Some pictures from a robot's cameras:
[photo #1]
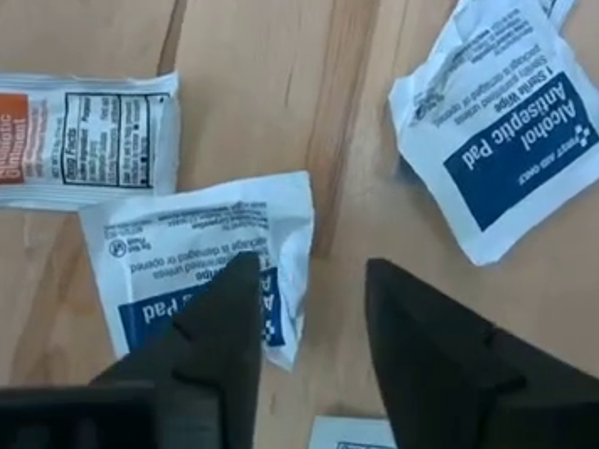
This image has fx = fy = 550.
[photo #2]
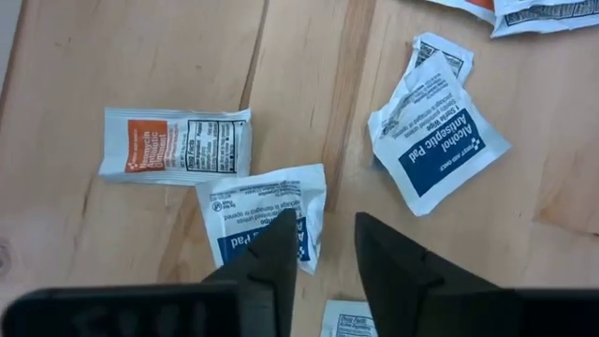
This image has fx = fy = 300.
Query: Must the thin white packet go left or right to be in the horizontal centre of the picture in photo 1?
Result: left
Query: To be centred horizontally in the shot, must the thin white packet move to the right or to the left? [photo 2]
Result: left
